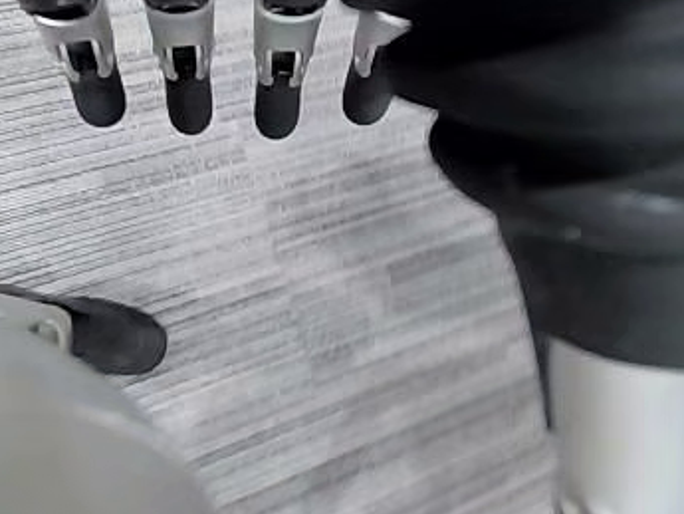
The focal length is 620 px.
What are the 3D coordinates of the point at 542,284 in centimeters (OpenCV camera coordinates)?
(2.3, 0.3, 7.7)

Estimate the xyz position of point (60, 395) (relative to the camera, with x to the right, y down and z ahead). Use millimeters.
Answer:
(-68, 34, 147)

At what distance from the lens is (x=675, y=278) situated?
6.7 cm

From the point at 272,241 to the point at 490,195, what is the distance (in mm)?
595

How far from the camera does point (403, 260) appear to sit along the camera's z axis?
724 millimetres

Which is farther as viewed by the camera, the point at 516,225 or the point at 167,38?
the point at 167,38

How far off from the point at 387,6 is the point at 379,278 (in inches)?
25.44

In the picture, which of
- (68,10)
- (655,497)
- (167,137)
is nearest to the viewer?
(655,497)

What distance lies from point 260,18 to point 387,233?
1.922 feet

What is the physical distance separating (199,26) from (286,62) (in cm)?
2.4

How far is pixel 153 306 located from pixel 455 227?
36.4 centimetres

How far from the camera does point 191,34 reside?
144 mm

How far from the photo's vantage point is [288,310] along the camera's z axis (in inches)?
26.11

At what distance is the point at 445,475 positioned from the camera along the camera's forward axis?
28.97 inches

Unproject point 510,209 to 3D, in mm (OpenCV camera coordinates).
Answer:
(18, -5, 69)

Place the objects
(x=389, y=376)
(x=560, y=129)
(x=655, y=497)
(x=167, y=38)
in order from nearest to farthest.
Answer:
(x=560, y=129), (x=655, y=497), (x=167, y=38), (x=389, y=376)

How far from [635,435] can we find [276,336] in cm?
58.6

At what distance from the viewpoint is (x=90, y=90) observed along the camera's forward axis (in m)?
0.149

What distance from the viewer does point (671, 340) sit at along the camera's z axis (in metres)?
0.073

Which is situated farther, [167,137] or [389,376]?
[389,376]

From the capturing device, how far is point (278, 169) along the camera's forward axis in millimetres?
663

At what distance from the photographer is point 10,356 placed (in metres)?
0.162

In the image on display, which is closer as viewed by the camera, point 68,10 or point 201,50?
point 68,10
